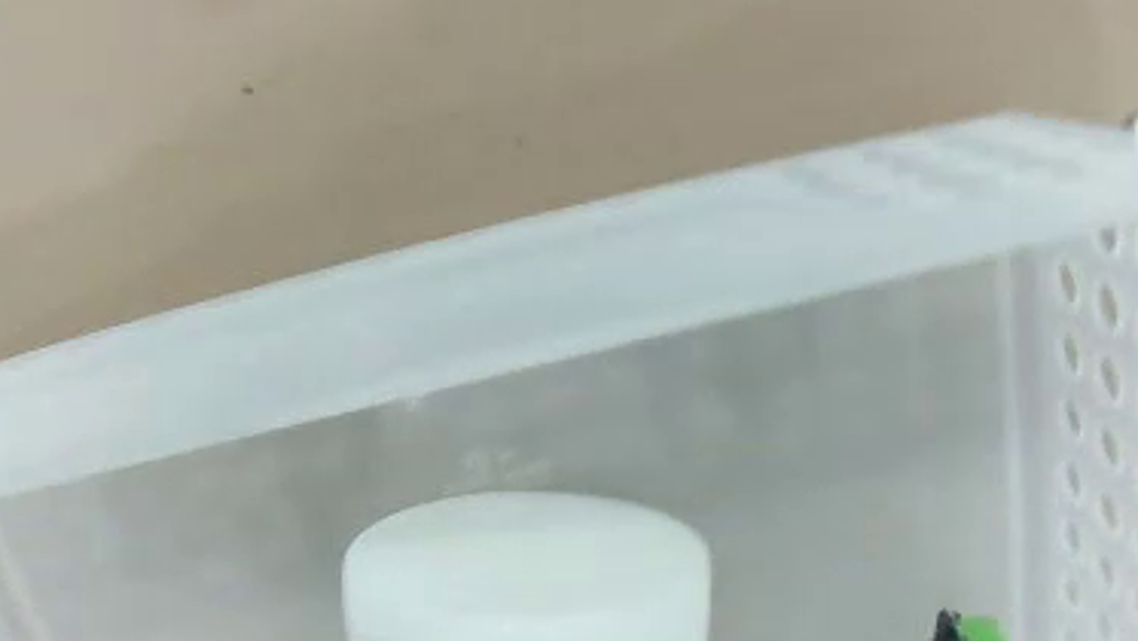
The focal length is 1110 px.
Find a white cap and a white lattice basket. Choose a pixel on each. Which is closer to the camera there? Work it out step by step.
White cap: at (495, 608), depth ≈ 13.4 cm
White lattice basket: at (1032, 370), depth ≈ 18.5 cm
Comparison: 13.4 < 18.5
Answer: white cap
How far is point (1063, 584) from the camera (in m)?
0.199
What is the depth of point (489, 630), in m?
0.133
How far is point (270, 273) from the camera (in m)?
0.166
